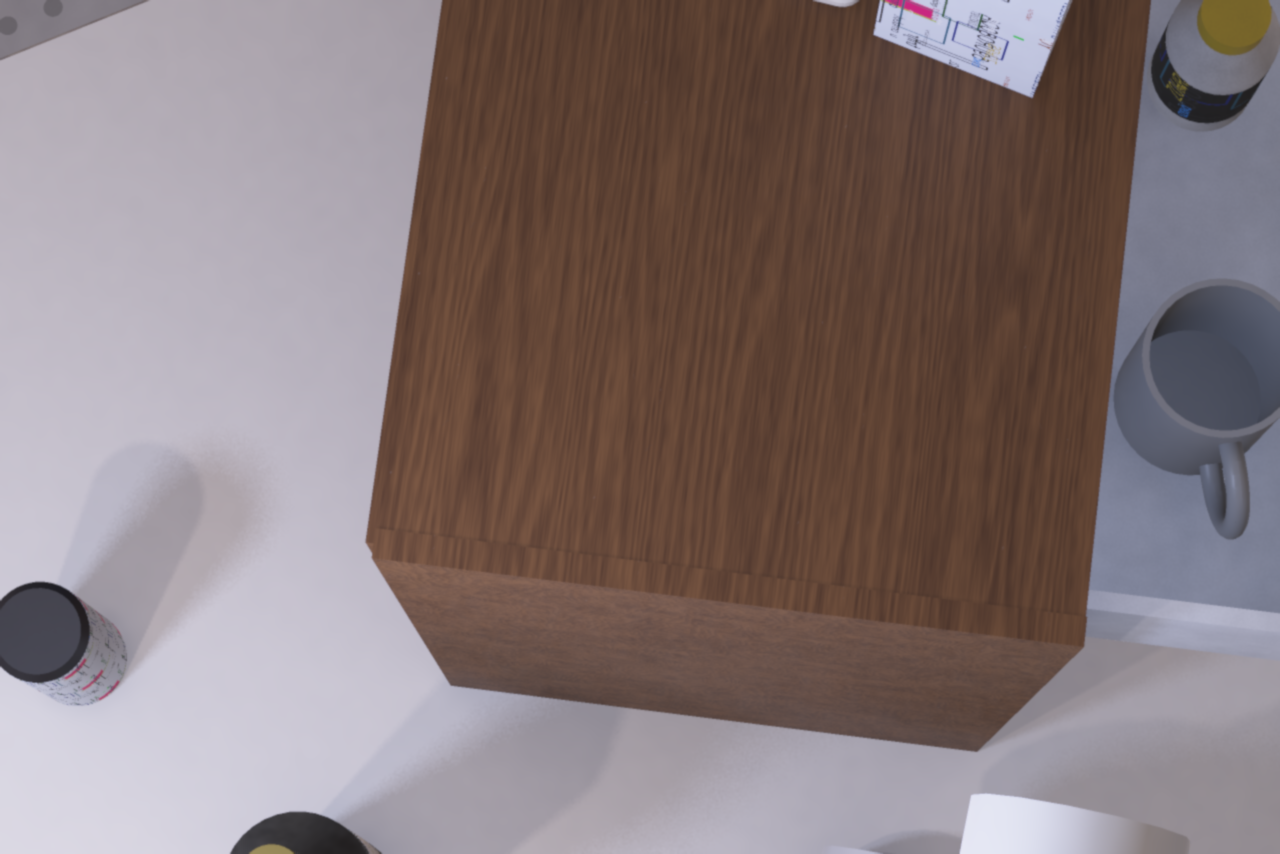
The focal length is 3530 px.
I want to know how far the bottle at <1212, 61> is from the camera. Report lengths in centimeters. A rough figure will do. Write numbers in words.
Answer: one hundred fifty-two centimetres
How much distance separates the camera from the point at <1034, 563>? Report lengths in centimeters. A rough figure will do. Write numbers in words.
Answer: one hundred forty-five centimetres
What's the depth to the point at <759, 187>? Report lengths in centimeters. A rough figure will do. Write numbers in words.
Answer: one hundred forty-seven centimetres
What's the depth of the can at <59, 644> in this frame? Report lengths in centimeters. A rough figure will do. Write numbers in words.
Answer: one hundred eighty-three centimetres
